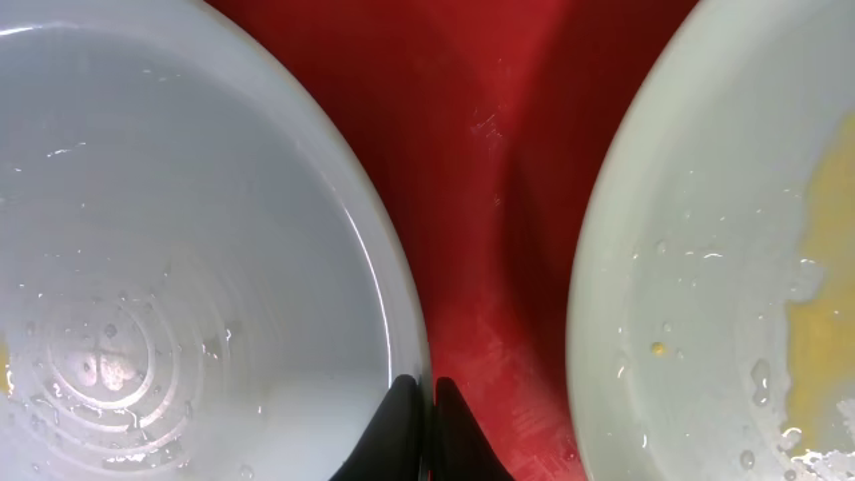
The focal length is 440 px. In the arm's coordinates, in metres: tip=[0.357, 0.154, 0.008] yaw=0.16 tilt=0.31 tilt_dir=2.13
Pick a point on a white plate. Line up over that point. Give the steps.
White plate: pixel (687, 273)
Spot straight below the gripper: (428, 374)
Gap right in the picture: about 0.056 m
Gap up in the picture: about 0.028 m
Picture right, in the arm's axes = (cos(yaw), sin(yaw)) = (cos(0.16), sin(0.16)) = (0.987, 0.159)
Picture up, in the arm's axes = (-sin(yaw), cos(yaw)) = (-0.159, 0.987)
Move = gap right * picture right + gap up * picture up = 0.056 * (0.987, 0.159) + 0.028 * (-0.159, 0.987) = (0.051, 0.037) m
Target = tip + move = (0.357, 0.154) + (0.051, 0.037) = (0.408, 0.191) m
Distance to move = sqrt(0.051^2 + 0.037^2) = 0.063 m
Already lined up (within 0.02 m)? 0.063 >= 0.02, so no
